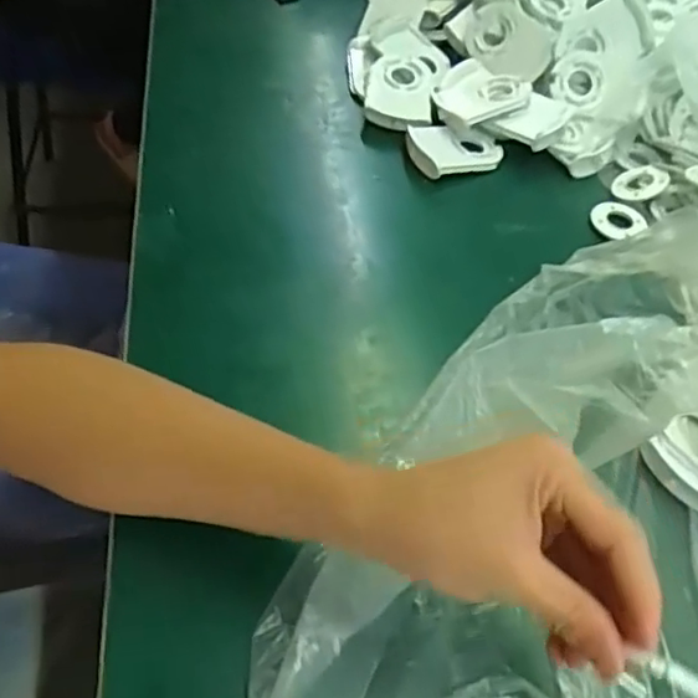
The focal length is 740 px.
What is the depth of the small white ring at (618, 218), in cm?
59.9
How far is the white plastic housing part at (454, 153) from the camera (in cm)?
62.6
